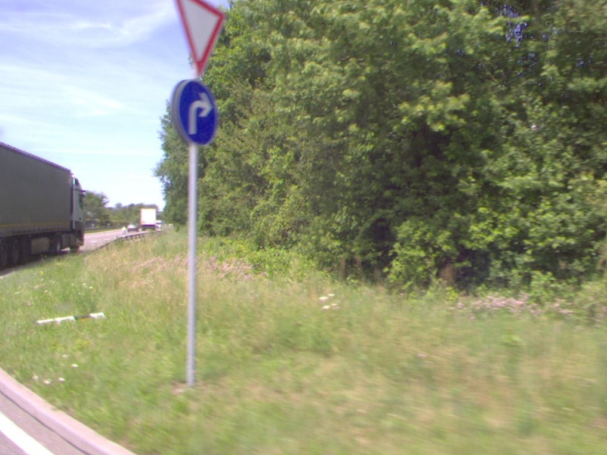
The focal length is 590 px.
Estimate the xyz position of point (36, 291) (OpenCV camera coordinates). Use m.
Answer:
(-5.31, 1.24, 12.36)

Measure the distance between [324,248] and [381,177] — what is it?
3.72m

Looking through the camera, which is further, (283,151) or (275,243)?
(283,151)

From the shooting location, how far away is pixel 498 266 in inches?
434

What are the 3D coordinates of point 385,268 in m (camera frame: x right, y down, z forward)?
(1.90, 0.89, 13.31)

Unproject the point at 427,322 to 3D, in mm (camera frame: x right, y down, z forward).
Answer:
(1586, 1165, 7368)

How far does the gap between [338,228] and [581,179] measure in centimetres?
549

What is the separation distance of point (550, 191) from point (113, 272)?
9791mm

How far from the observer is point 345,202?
13.6 meters

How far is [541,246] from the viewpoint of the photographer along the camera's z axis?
33.6 feet

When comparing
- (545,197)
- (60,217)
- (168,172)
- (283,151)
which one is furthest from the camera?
(168,172)

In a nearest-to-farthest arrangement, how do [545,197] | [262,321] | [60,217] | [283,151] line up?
[262,321]
[545,197]
[283,151]
[60,217]

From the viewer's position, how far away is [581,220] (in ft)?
32.5

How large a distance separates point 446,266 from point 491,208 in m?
1.52

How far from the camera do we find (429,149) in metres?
13.4

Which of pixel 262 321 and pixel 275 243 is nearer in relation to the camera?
pixel 262 321

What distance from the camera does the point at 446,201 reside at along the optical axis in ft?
39.4

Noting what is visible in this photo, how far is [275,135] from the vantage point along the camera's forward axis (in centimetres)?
2182

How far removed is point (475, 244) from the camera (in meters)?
10.8

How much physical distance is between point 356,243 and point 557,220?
4.69 metres

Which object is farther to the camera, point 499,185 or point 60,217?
point 60,217

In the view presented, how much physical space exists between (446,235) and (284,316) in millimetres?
4717

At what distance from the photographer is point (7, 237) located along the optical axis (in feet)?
69.0
